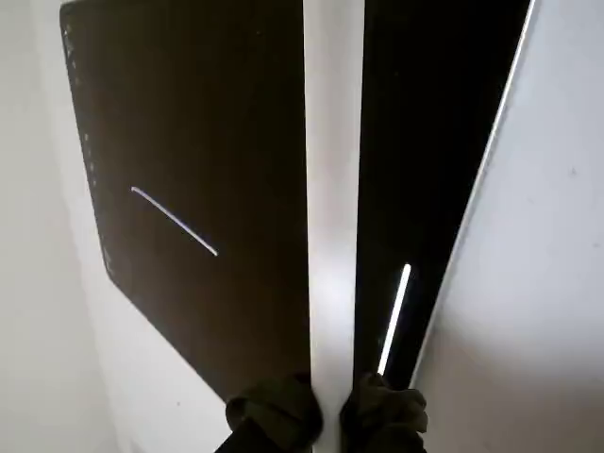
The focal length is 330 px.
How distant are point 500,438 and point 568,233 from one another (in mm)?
50

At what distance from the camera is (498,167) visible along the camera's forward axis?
6.0 centimetres

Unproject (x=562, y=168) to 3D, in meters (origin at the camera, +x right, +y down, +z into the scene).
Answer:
(0.048, -0.013, 0.055)

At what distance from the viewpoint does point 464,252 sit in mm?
69

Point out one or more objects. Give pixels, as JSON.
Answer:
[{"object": "apple pencil", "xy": [332, 217]}]

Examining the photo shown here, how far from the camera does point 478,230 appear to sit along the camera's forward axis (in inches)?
2.59

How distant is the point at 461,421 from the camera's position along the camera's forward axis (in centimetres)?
8.1

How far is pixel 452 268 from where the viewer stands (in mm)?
72

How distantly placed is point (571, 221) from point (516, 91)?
0.02 meters

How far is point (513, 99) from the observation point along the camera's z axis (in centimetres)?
5.6

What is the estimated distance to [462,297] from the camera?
0.07 m

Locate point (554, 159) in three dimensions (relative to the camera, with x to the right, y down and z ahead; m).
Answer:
(0.047, -0.015, 0.055)

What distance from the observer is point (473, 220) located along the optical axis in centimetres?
6.6
